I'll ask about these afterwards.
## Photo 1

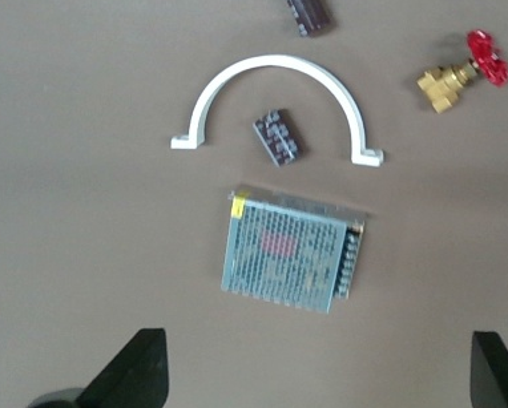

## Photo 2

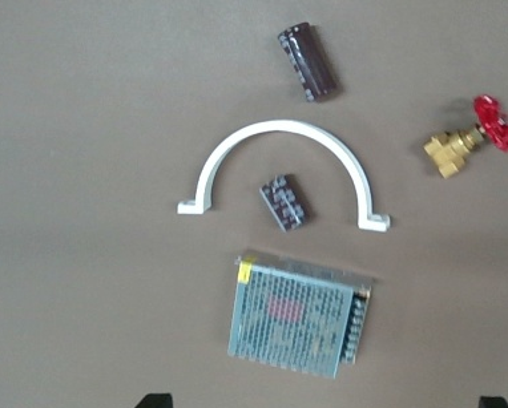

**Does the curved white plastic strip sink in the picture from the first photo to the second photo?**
yes

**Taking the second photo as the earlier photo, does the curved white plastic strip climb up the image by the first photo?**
yes

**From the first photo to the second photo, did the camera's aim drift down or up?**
up

